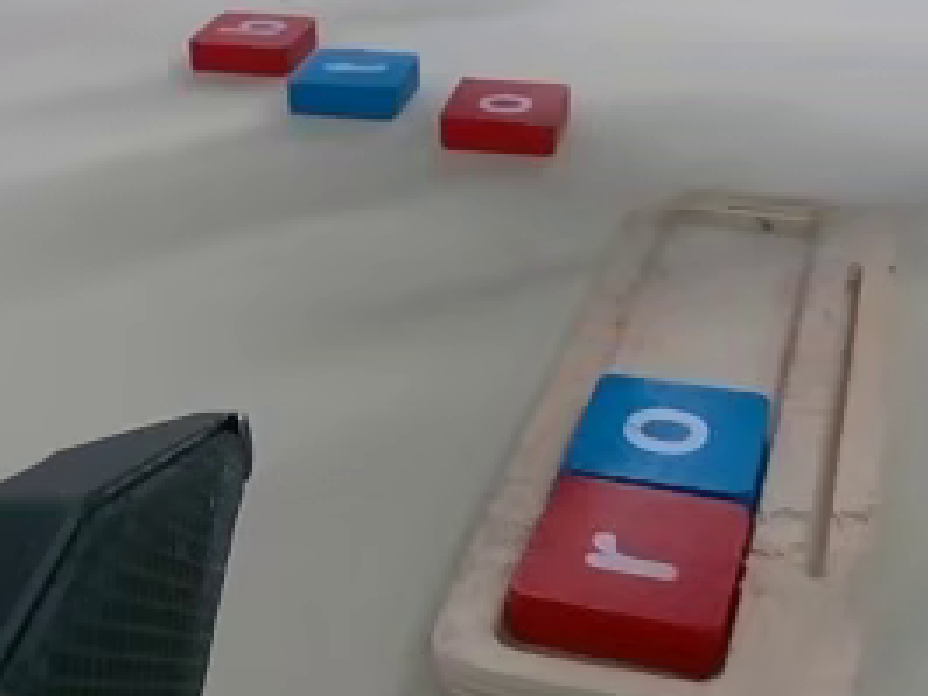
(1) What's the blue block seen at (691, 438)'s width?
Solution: 29 millimeters.
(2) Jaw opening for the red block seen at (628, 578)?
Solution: 29 millimeters.
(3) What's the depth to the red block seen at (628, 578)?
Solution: 186 millimeters.
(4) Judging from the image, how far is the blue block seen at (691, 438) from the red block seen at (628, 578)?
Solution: 35 millimeters.
